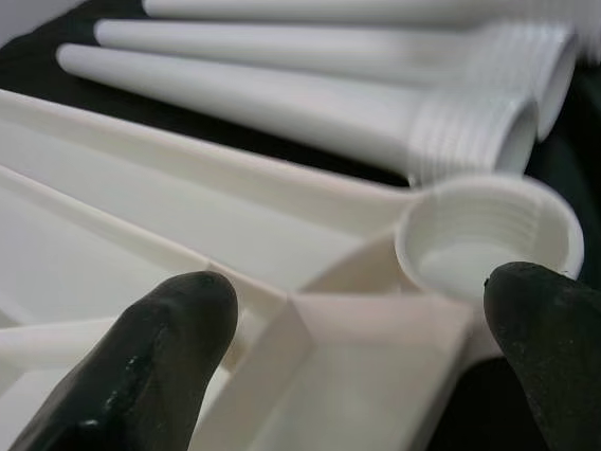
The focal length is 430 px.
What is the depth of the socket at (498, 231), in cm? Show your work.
Actual size ≈ 6.0 cm
Edge pixels: (398, 257), (573, 213)
Apparent size = √((573 − 398)² + (257 − 213)²) = 180 px
Distance from the camera = focal length × actual size / apparent size = 430 × 6.0 / 180 = 14.3 cm
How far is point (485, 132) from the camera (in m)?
0.176
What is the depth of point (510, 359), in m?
0.094
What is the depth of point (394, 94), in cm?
20.4
